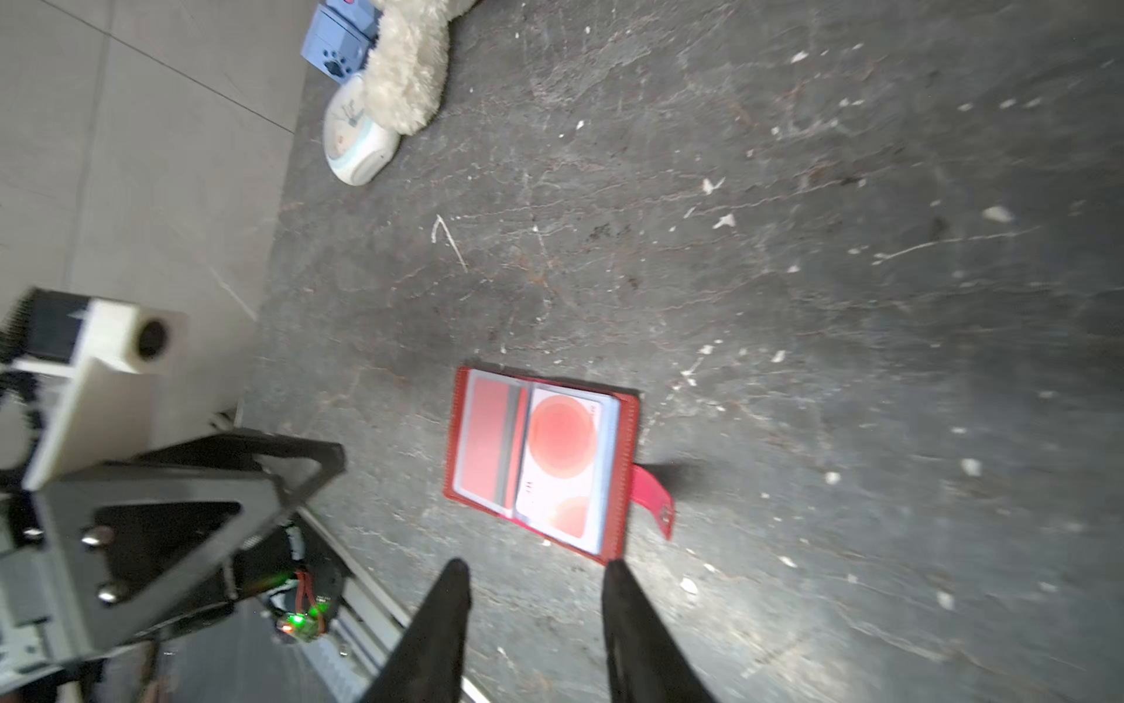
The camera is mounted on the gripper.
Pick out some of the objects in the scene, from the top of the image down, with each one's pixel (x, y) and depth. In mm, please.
- blue box: [338, 43]; 420 mm
- white plush toy: [405, 71]; 343 mm
- white alarm clock: [356, 147]; 405 mm

